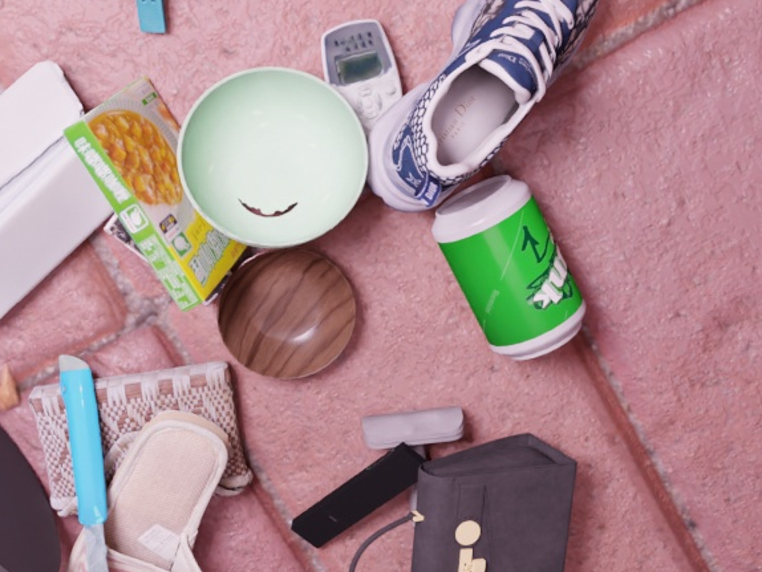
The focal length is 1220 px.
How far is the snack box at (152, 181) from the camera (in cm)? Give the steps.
Opposite edges: (100, 103), (216, 291)
Real size ≈ 17.7 cm
Apparent size = √((216 − 100)² + (291 − 103)²) = 221 px
Depth = focal length × real size / apparent size = 1220 × 17.7 / 221 = 97.7 cm
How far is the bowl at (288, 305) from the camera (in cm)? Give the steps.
Opposite edges: (217, 313), (360, 313)
Real size ≈ 12.4 cm
Apparent size = 360 − 217 = 143 px
Depth = focal length × real size / apparent size = 1220 × 12.4 / 143 = 105.8 cm
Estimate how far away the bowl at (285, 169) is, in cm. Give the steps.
Opposite edges: (177, 159), (369, 159)
Real size ≈ 15.7 cm
Apparent size = 369 − 177 = 192 px
Depth = focal length × real size / apparent size = 1220 × 15.7 / 192 = 99.8 cm
